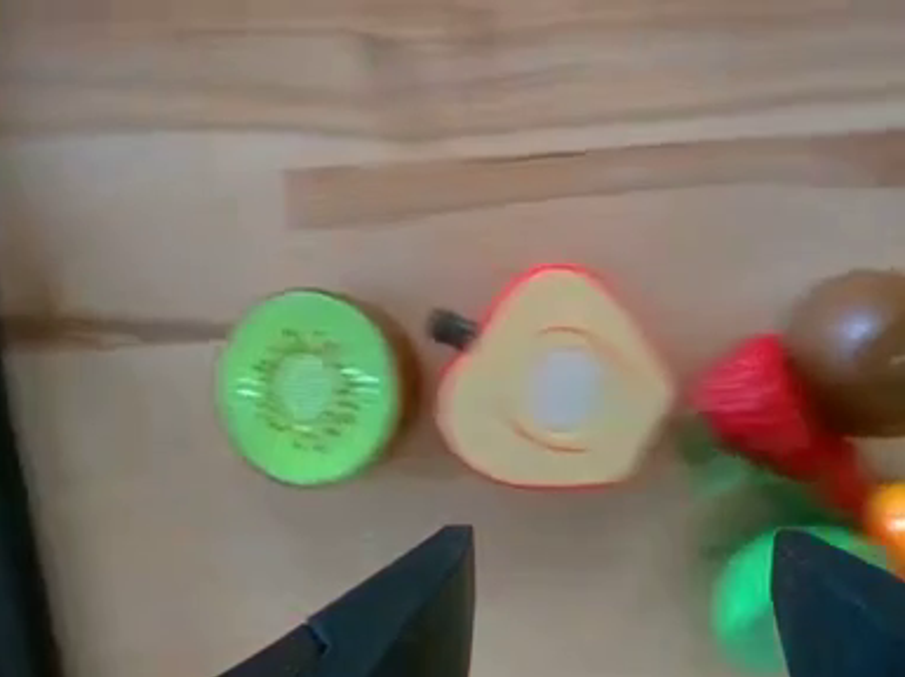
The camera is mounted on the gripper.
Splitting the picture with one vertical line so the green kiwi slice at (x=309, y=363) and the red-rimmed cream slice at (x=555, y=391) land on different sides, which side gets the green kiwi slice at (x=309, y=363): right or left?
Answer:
Left.
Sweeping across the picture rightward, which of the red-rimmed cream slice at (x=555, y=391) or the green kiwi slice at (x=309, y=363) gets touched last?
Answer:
The red-rimmed cream slice.
